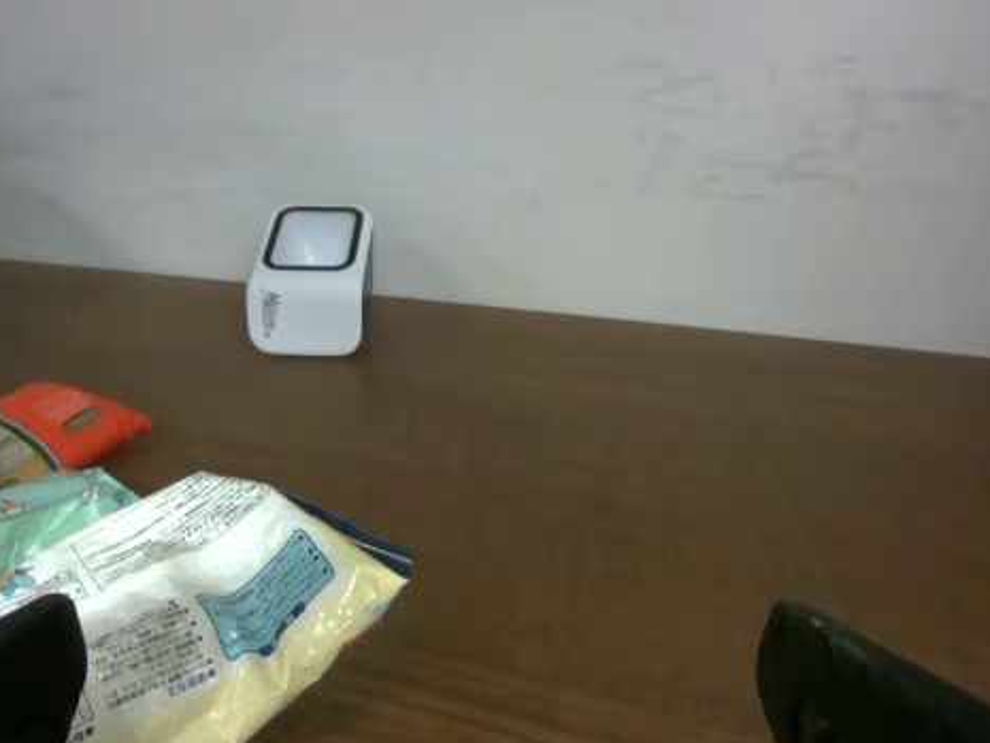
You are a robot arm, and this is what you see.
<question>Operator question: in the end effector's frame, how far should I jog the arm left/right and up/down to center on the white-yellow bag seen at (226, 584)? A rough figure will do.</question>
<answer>0.08 metres to the left; 0.13 metres down.</answer>
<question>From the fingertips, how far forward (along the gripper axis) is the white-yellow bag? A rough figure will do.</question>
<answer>About 0.16 metres.</answer>
